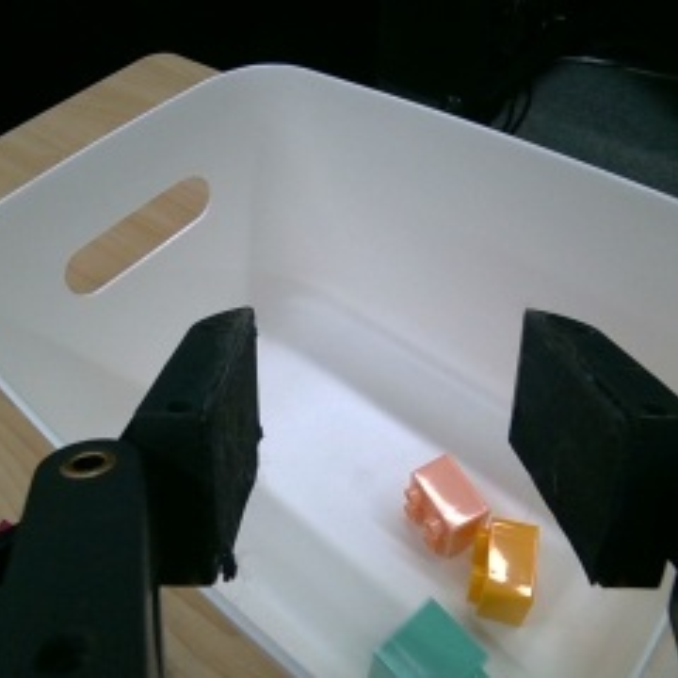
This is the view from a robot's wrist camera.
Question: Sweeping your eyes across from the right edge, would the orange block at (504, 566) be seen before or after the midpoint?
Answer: before

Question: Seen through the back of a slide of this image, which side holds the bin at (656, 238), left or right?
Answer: left

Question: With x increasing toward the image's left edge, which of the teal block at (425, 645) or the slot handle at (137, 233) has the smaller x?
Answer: the teal block

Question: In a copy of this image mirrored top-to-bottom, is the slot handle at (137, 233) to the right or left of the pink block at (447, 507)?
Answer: left

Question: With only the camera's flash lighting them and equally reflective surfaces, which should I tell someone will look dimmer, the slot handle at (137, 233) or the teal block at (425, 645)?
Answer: the slot handle

